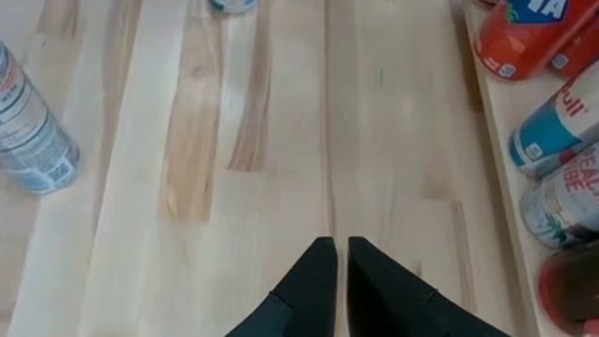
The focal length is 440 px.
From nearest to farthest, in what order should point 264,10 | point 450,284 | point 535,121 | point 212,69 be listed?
point 535,121 < point 450,284 < point 212,69 < point 264,10

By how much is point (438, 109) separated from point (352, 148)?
0.331ft

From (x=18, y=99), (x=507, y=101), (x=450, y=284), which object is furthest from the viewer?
(x=507, y=101)

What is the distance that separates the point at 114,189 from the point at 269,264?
0.14 meters

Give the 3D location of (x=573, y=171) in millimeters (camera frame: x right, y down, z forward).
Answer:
(181, 2, 287)

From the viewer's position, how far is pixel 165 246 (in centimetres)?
34.7

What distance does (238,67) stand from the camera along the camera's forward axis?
1.404ft

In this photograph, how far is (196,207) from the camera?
0.36 meters

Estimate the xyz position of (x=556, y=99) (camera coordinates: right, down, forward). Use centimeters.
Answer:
(18.2, -4.9, 31.1)

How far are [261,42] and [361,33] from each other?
106mm

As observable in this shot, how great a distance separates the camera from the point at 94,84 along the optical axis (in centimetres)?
40.1

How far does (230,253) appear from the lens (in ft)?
1.15

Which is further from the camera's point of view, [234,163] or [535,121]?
[234,163]

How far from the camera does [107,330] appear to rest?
316 millimetres

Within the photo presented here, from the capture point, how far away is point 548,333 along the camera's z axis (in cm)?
30.4

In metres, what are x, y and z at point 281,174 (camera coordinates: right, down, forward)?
(-0.015, 0.006, 0.385)

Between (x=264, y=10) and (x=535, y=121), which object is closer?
(x=535, y=121)

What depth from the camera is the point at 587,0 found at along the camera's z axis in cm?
30.9

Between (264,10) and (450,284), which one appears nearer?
(450,284)

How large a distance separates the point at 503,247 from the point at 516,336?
73mm

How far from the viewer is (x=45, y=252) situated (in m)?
0.33

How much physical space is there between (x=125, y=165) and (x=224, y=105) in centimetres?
10.2

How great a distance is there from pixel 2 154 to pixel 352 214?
0.854 feet
